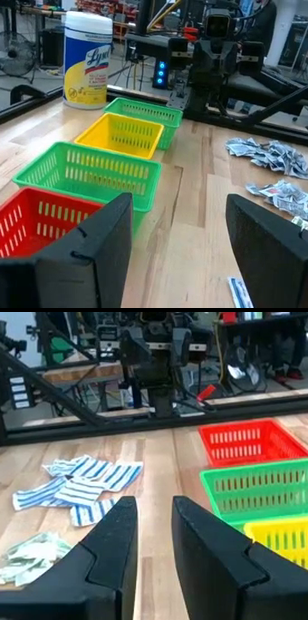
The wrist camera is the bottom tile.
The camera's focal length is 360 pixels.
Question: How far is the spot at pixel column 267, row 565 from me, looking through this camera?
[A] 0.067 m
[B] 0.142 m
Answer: A

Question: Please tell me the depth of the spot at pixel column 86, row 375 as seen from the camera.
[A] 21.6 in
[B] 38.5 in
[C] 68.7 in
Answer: C

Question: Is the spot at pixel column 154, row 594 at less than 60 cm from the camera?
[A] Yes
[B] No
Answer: A

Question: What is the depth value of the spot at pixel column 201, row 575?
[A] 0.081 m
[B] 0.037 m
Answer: A

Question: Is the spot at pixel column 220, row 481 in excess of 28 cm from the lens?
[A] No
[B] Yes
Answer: B

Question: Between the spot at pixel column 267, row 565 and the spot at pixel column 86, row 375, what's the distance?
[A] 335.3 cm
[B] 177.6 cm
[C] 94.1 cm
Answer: B

